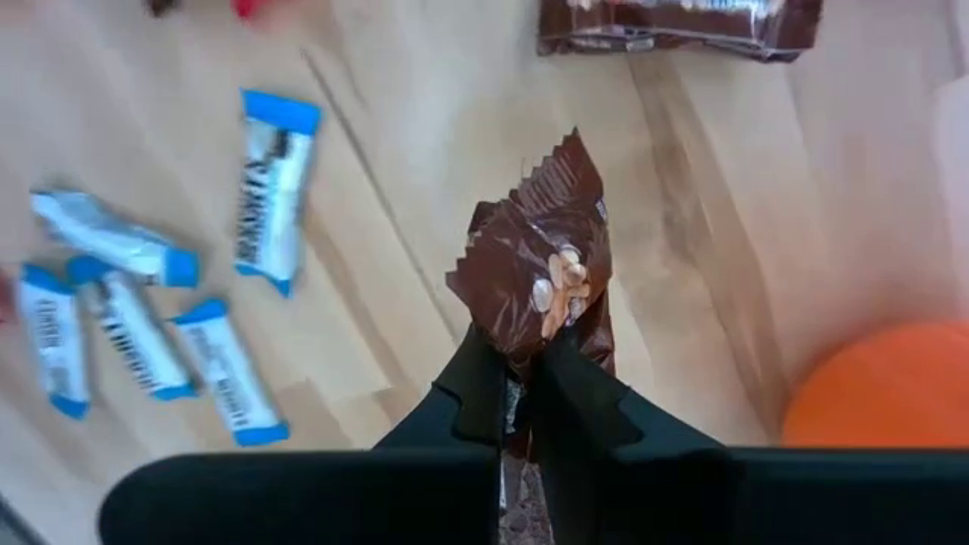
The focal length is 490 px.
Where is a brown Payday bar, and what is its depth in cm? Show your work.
Position in the image: (762, 29)
Opposite edges: (539, 31), (815, 31)
Size in the image = 815 - 539 = 276 px
Actual size ≈ 9.5 cm
Depth = focal length × actual size / size in the image = 490 × 9.5 / 276 = 16.9 cm
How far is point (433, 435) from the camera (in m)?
0.062
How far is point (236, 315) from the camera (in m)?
0.264
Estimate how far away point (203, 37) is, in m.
0.214
